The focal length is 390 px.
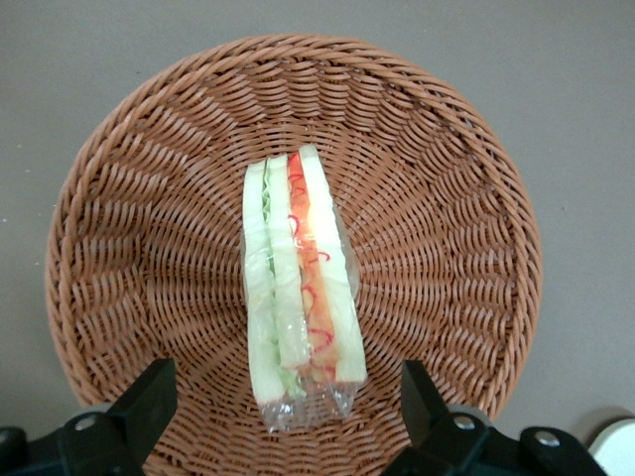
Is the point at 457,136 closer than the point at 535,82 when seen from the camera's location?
Yes

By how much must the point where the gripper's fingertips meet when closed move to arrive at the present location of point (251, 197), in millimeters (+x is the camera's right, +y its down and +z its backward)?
(-26, -77, -48)

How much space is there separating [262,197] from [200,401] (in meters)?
0.160

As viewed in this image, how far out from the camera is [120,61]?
10.38 inches

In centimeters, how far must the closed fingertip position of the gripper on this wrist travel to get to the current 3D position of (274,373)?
1.1

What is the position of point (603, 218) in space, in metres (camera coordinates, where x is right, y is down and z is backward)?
(0.217, -0.019, -0.292)

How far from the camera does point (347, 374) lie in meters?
0.157

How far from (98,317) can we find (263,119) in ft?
0.544

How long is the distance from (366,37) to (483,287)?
191 millimetres

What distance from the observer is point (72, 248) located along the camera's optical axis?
8.85 inches

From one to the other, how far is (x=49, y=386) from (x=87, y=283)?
0.108 metres

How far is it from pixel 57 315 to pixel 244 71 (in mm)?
180

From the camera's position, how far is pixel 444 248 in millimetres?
273

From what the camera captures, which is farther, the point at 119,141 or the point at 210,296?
the point at 210,296

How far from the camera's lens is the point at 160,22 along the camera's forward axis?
0.263m

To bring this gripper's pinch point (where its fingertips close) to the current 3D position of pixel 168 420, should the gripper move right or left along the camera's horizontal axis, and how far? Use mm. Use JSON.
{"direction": "left", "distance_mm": 44}

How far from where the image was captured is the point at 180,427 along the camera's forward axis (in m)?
0.253

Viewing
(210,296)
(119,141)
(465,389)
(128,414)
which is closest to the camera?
(128,414)

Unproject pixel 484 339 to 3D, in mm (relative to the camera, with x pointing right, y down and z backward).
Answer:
(107, 63, -250)

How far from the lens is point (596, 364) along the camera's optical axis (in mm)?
302

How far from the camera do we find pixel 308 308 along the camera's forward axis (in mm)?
167

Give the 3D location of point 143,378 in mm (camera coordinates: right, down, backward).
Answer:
(-60, 46, -130)

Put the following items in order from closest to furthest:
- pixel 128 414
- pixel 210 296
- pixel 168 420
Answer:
pixel 128 414
pixel 168 420
pixel 210 296

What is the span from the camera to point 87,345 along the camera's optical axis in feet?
0.765

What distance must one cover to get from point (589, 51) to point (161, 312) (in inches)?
14.22

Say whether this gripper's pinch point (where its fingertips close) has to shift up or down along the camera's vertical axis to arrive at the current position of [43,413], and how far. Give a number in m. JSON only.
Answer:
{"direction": "down", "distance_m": 0.073}
